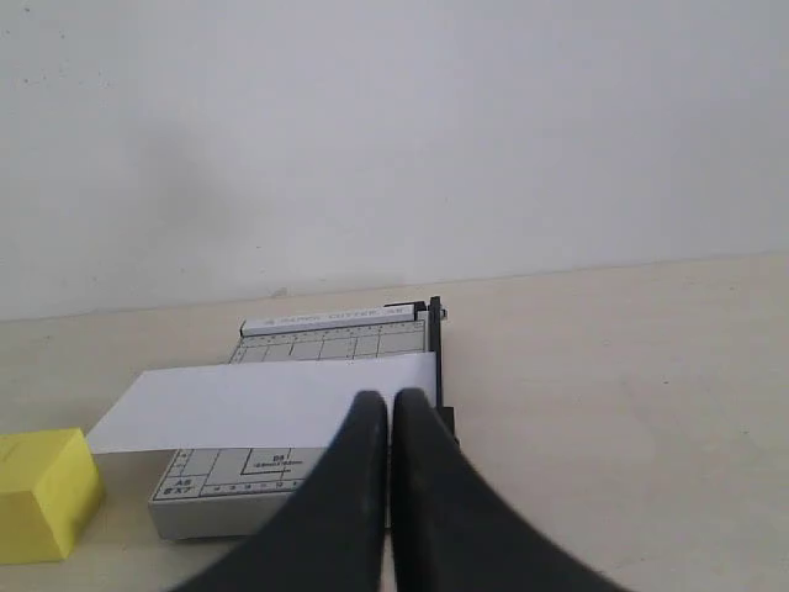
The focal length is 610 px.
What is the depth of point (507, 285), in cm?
68.0
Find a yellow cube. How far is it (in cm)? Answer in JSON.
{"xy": [51, 481], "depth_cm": 39.6}
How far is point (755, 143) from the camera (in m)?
0.618
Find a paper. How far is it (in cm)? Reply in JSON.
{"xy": [266, 403], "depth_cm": 46.8}
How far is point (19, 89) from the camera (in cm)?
65.5
